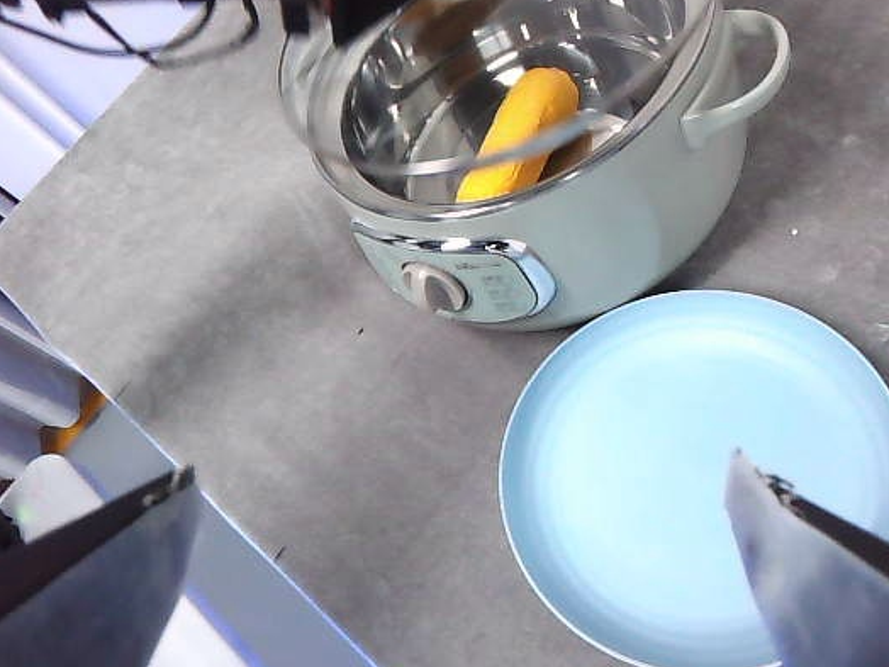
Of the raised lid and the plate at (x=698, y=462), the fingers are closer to the plate.
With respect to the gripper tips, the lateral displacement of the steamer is 8.1 centimetres right.
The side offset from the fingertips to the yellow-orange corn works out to 2.8 centimetres right.
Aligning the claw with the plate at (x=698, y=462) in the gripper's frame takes 12.0 centimetres right and 13.4 centimetres down.
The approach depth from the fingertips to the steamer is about 27.3 centimetres.
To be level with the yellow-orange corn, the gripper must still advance 35.3 centimetres.
